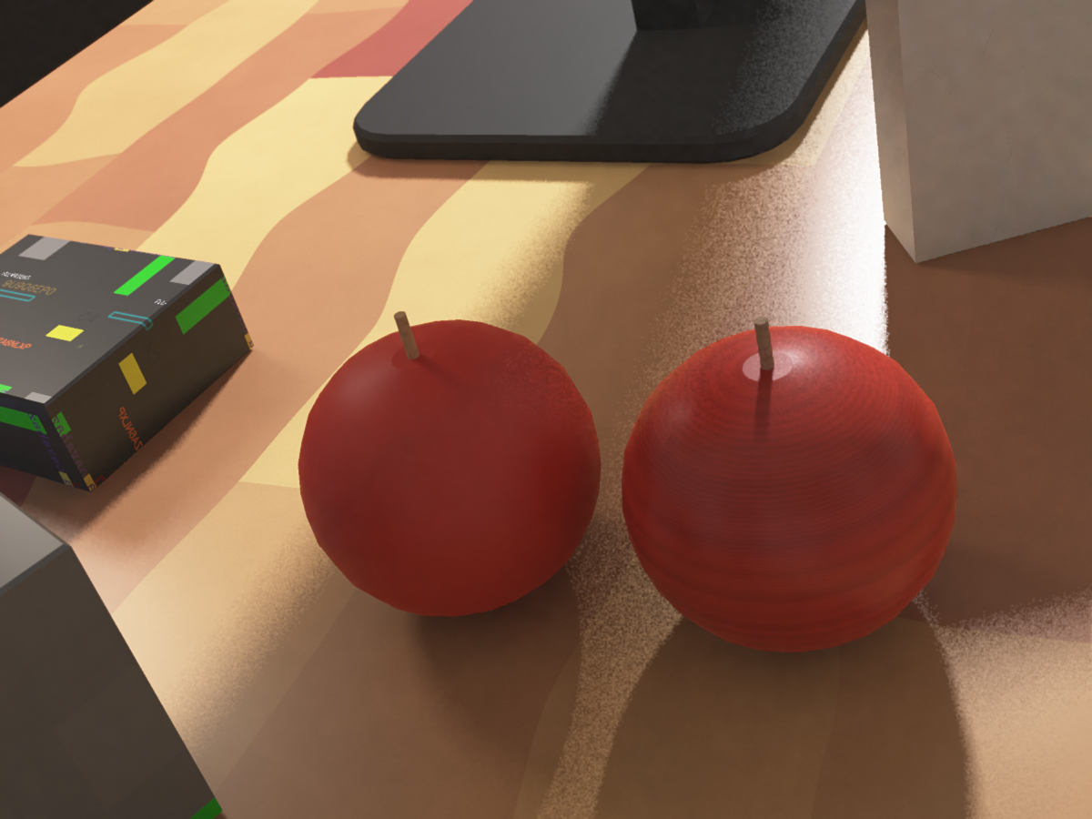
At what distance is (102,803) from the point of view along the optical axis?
253 mm

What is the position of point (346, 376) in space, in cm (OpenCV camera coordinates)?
(-4.1, -0.7, 28.5)

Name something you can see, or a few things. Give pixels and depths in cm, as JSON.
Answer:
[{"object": "box", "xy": [104, 352], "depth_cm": 36.9}]

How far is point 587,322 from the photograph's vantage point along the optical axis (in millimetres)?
386

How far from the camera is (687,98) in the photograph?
462 mm

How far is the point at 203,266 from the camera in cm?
39.7

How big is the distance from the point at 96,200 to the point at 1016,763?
1.326ft

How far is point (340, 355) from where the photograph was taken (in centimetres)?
40.1

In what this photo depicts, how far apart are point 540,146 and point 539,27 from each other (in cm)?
9.7

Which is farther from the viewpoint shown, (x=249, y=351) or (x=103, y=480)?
(x=249, y=351)

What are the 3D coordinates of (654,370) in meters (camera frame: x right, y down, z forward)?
(0.028, -0.010, 0.361)

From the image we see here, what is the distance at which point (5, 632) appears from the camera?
0.23m

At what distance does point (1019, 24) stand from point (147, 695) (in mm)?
253

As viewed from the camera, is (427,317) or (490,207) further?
(490,207)

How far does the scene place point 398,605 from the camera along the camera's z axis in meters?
0.29

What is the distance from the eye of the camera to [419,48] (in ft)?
1.90

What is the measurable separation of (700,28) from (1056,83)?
182mm

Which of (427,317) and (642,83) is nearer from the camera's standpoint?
(427,317)
